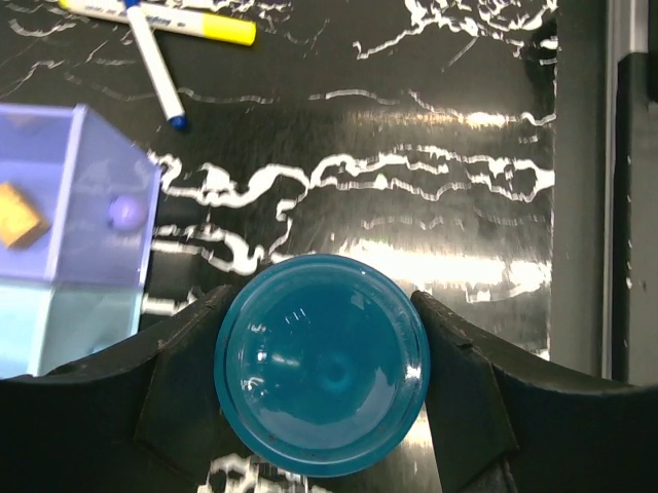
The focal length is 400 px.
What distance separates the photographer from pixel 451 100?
9.53 inches

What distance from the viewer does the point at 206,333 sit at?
0.117 metres

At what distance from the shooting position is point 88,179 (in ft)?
0.571

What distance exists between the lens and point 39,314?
0.515ft

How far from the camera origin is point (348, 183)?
0.238m

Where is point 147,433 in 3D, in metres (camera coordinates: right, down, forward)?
(-0.037, 0.038, 0.081)

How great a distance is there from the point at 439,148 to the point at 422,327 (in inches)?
5.95

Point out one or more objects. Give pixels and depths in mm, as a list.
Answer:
- tiny tan block [22, 216]: 222 mm
- round blue tape roll [322, 365]: 119 mm

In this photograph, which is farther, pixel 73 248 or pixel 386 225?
pixel 386 225

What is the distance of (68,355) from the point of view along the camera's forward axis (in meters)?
0.173

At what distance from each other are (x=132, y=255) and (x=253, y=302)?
0.436ft

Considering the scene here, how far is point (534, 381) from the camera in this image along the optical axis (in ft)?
0.231

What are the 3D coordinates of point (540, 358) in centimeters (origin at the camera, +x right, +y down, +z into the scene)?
(4.6, 2.4, 8.8)

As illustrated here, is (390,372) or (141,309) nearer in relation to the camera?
(390,372)

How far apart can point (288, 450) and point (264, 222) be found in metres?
0.147

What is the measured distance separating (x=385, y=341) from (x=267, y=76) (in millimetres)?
193

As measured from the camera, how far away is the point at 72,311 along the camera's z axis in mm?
173

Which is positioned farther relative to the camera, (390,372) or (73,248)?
(73,248)
